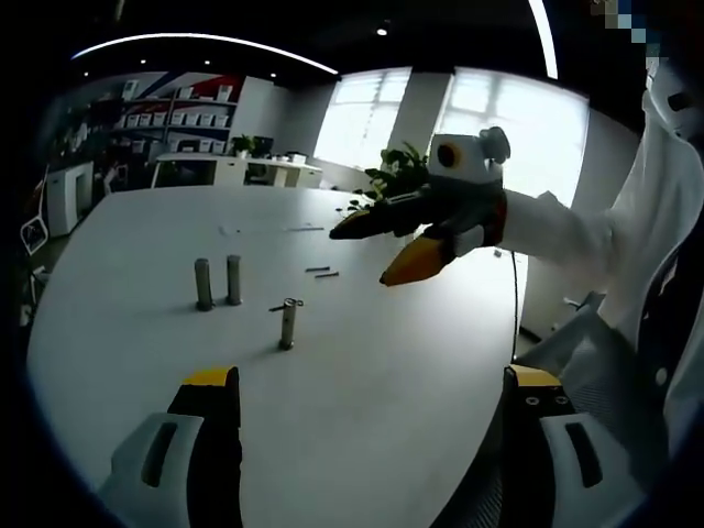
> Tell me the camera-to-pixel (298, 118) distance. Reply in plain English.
Roughly 4.21 m.
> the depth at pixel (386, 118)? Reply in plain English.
It's roughly 2.94 m from the lens.
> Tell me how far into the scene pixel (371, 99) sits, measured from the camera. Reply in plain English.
About 3.05 m.
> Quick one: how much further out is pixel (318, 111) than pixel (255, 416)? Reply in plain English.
I'd say 3.64 m.
